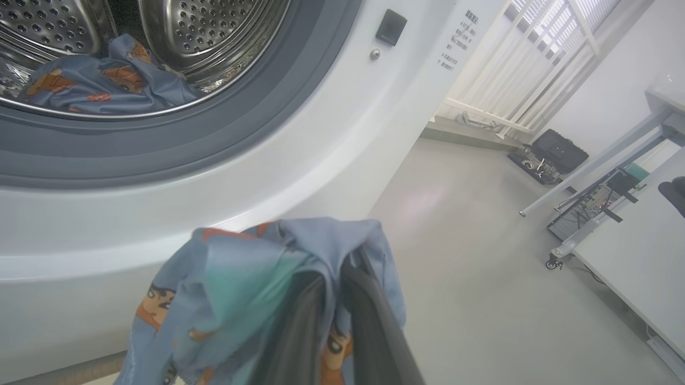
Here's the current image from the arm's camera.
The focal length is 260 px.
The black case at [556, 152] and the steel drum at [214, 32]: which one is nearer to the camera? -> the steel drum
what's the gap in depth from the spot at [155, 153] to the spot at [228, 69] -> 28.7 centimeters more distance.
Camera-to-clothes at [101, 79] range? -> Roughly 26.7 centimeters from the viewpoint.
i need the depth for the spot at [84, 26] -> It's 36.8 centimeters away.
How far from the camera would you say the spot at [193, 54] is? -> The depth is 46.4 centimeters.
